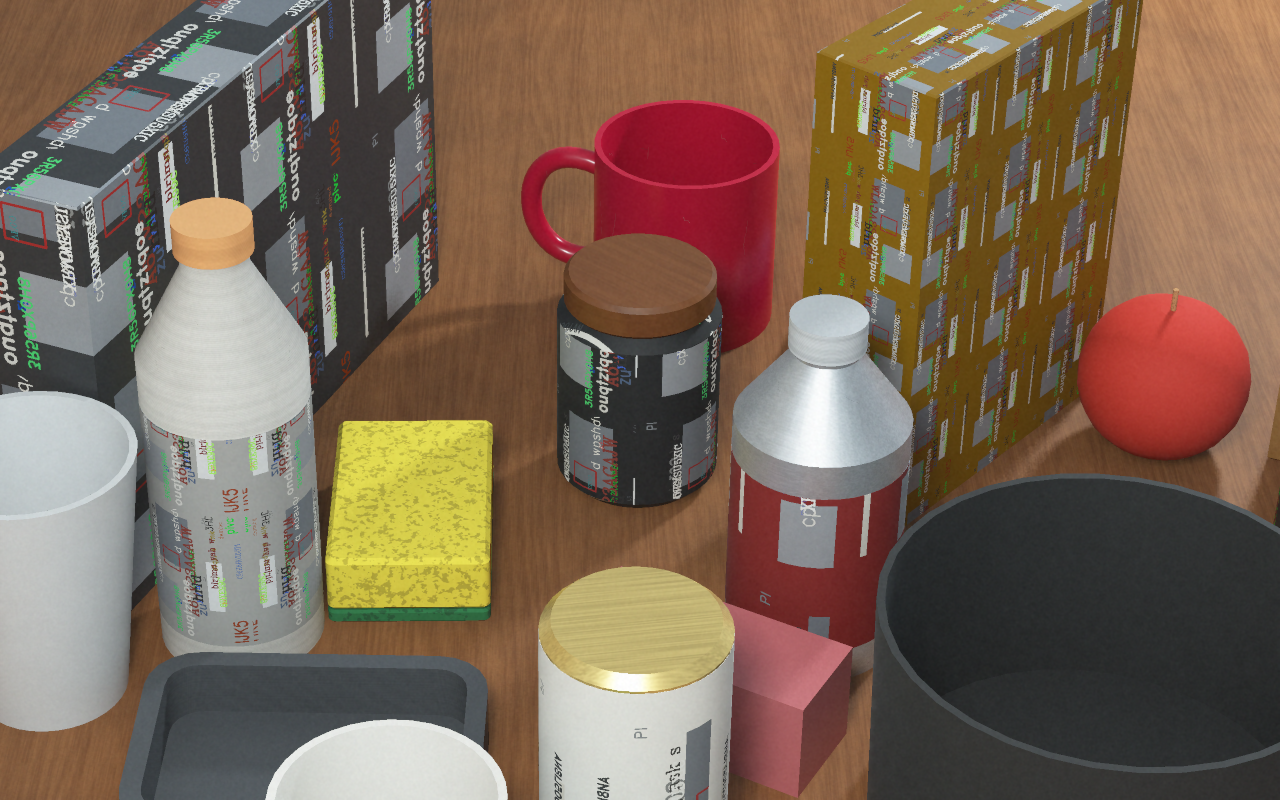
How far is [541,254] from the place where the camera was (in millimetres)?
1365

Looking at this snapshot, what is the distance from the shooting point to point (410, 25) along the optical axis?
124.4 centimetres

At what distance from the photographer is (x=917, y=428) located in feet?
3.794

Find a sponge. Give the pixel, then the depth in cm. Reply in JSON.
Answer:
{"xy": [411, 522], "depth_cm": 112.7}

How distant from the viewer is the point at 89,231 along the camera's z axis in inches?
40.38

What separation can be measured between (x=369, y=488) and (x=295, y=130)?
154mm

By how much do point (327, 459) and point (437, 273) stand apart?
6.05 inches

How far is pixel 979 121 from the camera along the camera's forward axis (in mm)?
1098

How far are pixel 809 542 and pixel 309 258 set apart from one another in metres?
0.278

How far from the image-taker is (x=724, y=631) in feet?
3.044

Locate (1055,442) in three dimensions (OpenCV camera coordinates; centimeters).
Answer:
(18.5, 1.9, 123.7)

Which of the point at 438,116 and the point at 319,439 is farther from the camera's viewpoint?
the point at 438,116

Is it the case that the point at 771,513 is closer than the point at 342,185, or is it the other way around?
the point at 771,513

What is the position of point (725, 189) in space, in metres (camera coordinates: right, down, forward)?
(0.038, -0.094, 1.245)

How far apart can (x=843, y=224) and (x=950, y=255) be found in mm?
45

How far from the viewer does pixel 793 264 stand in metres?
1.361

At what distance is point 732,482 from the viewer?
1.076 m

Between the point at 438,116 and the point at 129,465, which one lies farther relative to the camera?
the point at 438,116
